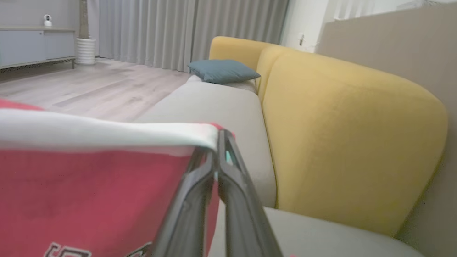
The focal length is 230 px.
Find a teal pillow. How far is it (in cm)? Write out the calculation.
Location: (218, 71)
Edges: (191, 71), (255, 71)
Span in the image = 255 - 191 = 64 px
Actual span ≈ 53.0 cm
Distance from the camera = focal length · actual span / span in the image = 230 · 53.0 / 64 = 190.5 cm
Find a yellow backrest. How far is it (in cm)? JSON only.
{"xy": [357, 122], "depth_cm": 49.9}
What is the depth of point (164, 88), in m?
2.75
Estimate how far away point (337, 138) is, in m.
0.52
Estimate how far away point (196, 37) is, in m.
3.71
